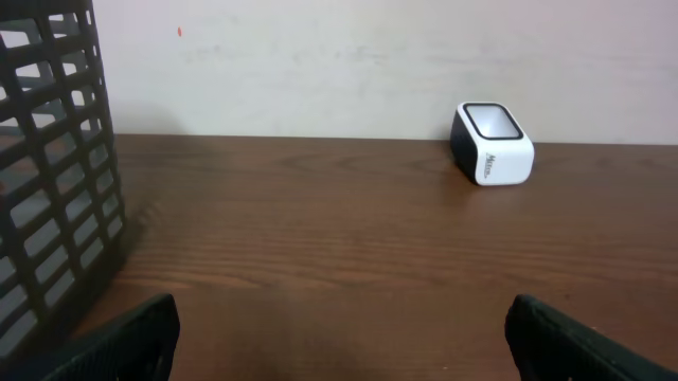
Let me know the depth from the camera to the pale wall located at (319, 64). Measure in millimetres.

549

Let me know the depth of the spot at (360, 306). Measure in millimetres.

305

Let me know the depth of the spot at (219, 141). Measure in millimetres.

577

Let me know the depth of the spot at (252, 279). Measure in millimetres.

324

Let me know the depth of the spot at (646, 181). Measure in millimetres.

534

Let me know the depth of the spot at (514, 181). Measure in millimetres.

493

